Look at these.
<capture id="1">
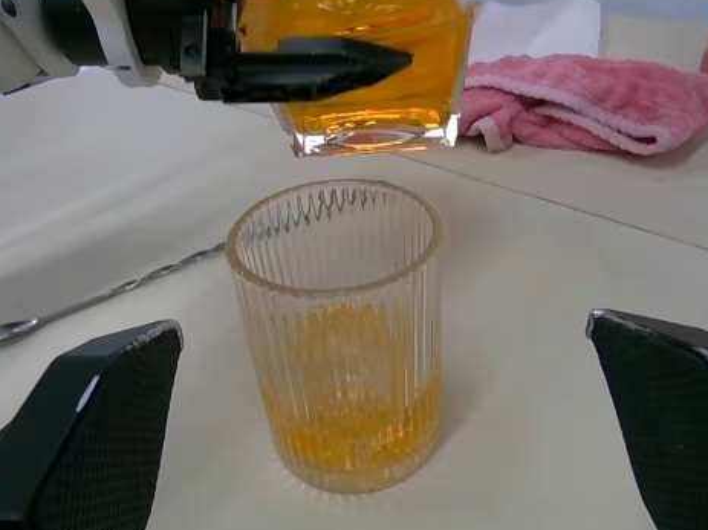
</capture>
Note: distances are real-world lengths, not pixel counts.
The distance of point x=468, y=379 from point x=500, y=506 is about 6.0 centimetres.
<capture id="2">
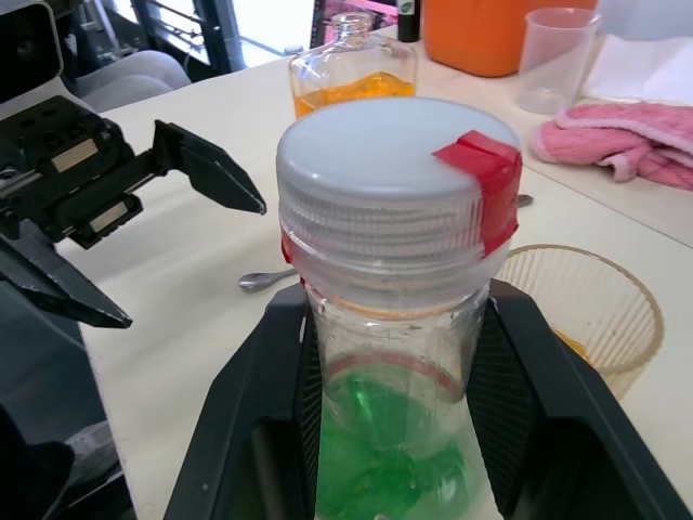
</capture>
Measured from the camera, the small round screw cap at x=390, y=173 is 5.8 centimetres away.
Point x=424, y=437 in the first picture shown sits 21.5 centimetres from the camera.
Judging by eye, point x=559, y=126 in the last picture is 41.3 centimetres from the camera.
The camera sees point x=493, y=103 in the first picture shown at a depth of 42.6 centimetres.
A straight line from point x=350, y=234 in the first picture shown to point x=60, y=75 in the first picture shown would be 14.5 centimetres long.
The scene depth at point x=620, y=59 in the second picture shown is 55.1 centimetres.
